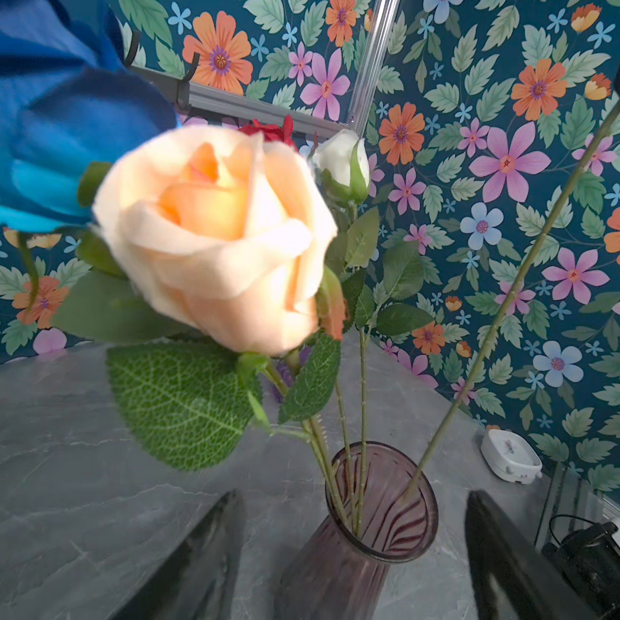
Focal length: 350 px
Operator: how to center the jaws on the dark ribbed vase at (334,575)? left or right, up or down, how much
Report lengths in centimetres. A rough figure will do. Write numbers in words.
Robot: left: two centimetres / down: twenty-three centimetres
